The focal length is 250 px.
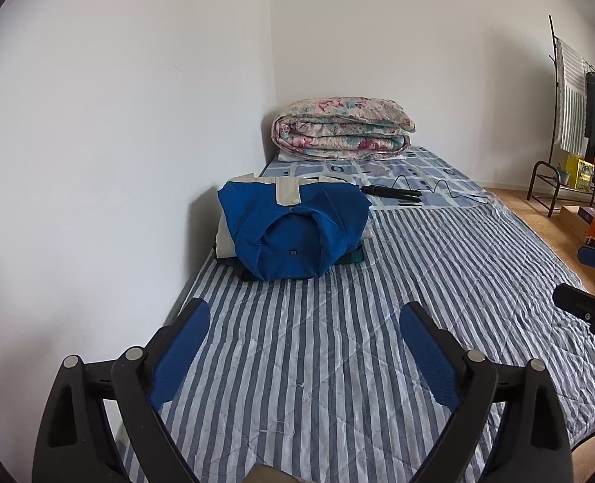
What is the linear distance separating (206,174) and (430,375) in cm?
63.7

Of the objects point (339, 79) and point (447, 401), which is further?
point (339, 79)

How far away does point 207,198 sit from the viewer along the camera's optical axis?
2.022 ft

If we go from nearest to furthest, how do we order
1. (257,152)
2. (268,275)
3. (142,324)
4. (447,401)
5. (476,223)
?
(447,401) → (142,324) → (268,275) → (476,223) → (257,152)

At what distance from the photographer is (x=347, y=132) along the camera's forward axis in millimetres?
1222

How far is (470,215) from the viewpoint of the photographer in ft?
2.255

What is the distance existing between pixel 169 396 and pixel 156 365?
14mm

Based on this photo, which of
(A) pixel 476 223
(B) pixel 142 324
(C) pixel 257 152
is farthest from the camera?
(C) pixel 257 152

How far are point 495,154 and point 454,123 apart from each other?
0.556m

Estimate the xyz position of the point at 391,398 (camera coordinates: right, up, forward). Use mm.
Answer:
(127, -216, 283)

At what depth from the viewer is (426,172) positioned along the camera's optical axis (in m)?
1.090

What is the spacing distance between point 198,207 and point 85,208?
342 millimetres

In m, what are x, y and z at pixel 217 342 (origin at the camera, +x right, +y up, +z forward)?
(-0.132, -0.167, 0.382)

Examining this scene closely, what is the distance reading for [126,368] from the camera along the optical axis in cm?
6.6

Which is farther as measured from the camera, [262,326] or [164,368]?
[262,326]

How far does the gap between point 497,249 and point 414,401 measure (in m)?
0.498

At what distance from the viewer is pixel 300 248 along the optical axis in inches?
19.04

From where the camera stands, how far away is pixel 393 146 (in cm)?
124.7

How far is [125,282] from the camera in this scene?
31.0 cm

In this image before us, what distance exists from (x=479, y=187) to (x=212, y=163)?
3.609 feet

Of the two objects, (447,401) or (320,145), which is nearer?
(447,401)

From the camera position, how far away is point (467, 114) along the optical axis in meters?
1.455

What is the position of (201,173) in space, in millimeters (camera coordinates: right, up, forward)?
(-234, 164, 569)
